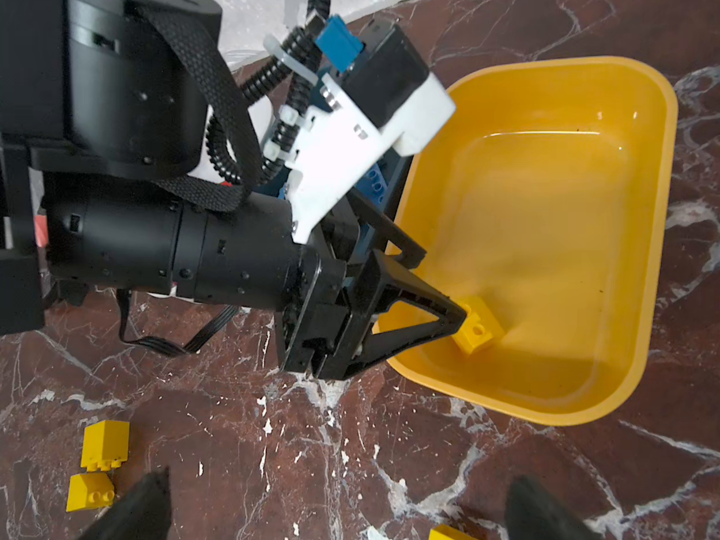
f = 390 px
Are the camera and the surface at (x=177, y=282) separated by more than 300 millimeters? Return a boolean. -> False
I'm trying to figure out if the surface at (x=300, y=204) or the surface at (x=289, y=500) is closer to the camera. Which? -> Of the two, the surface at (x=300, y=204) and the surface at (x=289, y=500), the one nearest the camera is the surface at (x=300, y=204).
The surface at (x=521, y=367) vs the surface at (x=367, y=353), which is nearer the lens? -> Comparing the surface at (x=521, y=367) with the surface at (x=367, y=353), the nearer to the camera is the surface at (x=367, y=353).
